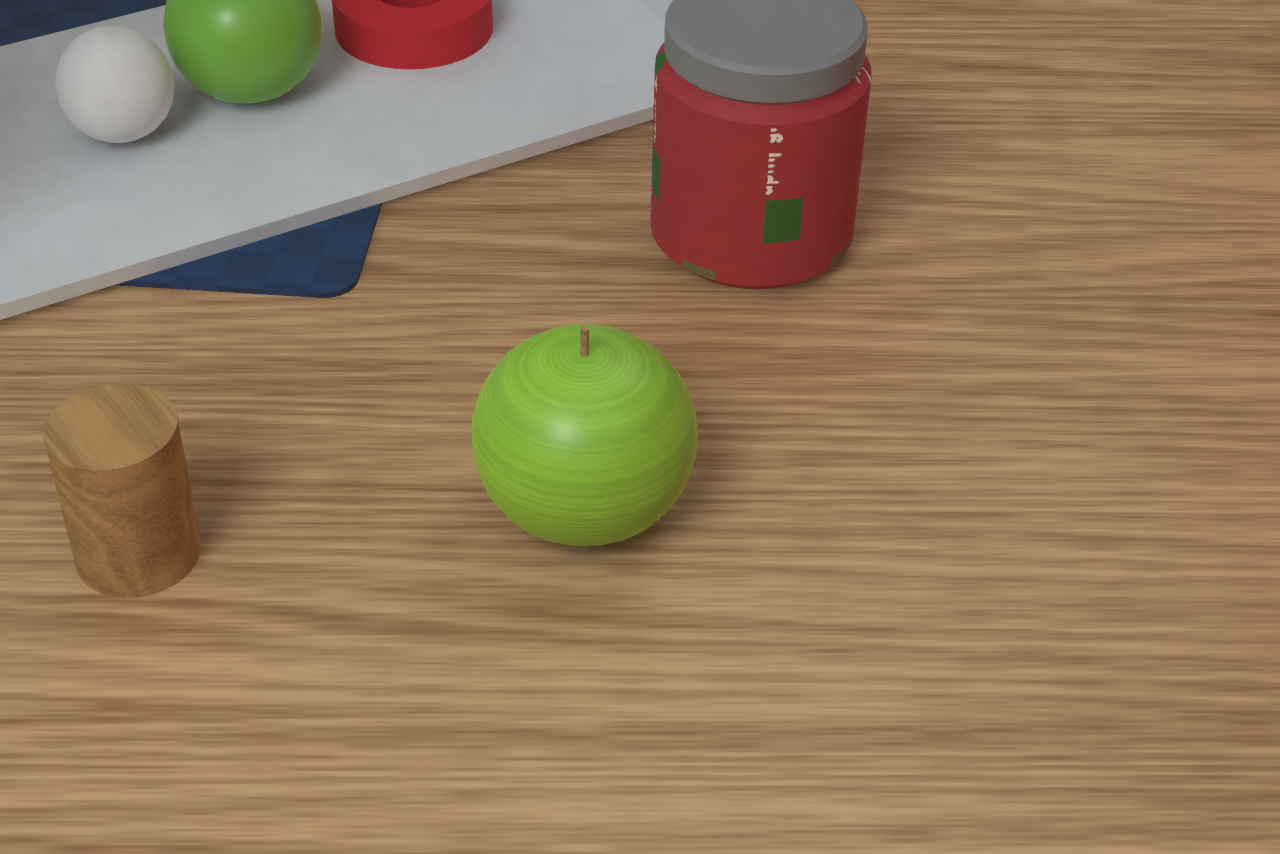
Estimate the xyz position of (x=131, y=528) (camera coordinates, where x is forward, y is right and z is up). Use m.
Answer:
(0.573, -0.153, -0.031)

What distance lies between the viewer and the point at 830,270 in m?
0.727

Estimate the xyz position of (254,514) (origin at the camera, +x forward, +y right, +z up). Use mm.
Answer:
(621, -126, -29)

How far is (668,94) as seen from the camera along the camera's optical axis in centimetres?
67.8

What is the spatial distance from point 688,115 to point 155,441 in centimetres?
22.5

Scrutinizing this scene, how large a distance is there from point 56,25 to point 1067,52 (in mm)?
452

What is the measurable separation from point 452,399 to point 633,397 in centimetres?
11.1

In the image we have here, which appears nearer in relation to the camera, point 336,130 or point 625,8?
point 336,130

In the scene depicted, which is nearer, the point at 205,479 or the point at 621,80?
the point at 205,479

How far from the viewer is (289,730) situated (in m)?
0.554

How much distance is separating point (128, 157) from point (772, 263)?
0.264 meters

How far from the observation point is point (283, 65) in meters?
0.764

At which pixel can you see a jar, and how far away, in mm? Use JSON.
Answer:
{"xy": [758, 137], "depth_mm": 666}

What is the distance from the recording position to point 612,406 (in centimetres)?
57.1

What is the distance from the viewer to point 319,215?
0.738m

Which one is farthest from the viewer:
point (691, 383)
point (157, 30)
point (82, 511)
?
point (157, 30)

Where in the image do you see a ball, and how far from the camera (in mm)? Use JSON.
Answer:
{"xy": [114, 84], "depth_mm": 735}

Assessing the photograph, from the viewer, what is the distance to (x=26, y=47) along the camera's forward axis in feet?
2.696

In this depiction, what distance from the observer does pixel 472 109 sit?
791mm
